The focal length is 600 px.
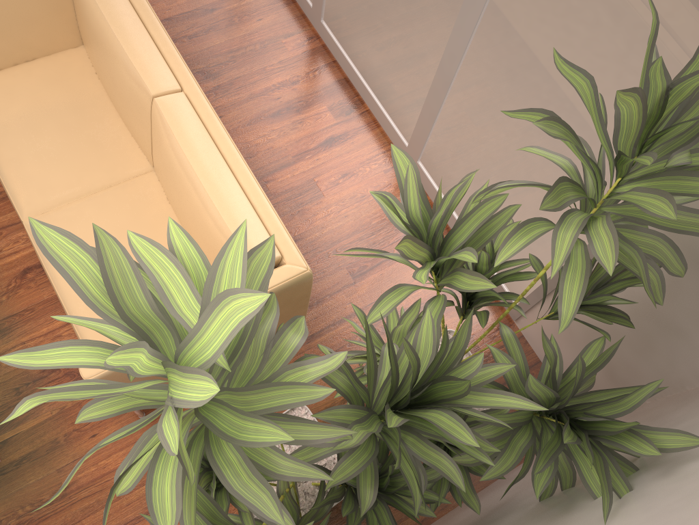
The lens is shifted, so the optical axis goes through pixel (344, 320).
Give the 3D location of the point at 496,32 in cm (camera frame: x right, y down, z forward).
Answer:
(57, -108, 225)

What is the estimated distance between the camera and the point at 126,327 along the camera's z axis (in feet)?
3.25

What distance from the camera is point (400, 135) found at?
3.23 m

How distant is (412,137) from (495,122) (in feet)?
2.28

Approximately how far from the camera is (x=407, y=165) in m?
1.64

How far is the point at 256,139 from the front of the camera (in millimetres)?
3253

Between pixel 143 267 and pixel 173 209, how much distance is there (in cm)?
163

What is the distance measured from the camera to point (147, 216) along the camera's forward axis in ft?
8.50

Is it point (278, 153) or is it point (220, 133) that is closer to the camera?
point (220, 133)

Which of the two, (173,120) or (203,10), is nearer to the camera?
(173,120)

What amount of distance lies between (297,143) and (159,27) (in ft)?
3.28

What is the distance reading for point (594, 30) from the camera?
1.87 m

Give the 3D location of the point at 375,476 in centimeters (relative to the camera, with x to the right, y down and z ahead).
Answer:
(8, 44, 170)

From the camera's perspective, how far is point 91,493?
8.51ft

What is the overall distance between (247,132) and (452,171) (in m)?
1.13

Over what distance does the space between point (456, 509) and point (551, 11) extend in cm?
202

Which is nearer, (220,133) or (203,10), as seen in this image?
(220,133)

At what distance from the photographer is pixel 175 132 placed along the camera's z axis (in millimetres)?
2252

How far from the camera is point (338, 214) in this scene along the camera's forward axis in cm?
318

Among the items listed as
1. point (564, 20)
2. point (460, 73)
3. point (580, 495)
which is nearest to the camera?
point (580, 495)

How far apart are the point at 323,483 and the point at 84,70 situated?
2172 millimetres

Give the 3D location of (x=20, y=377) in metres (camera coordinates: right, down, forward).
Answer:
(-1.46, 0.25, 2.71)

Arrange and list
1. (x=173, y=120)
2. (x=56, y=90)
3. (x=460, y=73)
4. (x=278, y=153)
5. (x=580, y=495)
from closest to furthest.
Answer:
(x=580, y=495)
(x=173, y=120)
(x=460, y=73)
(x=56, y=90)
(x=278, y=153)
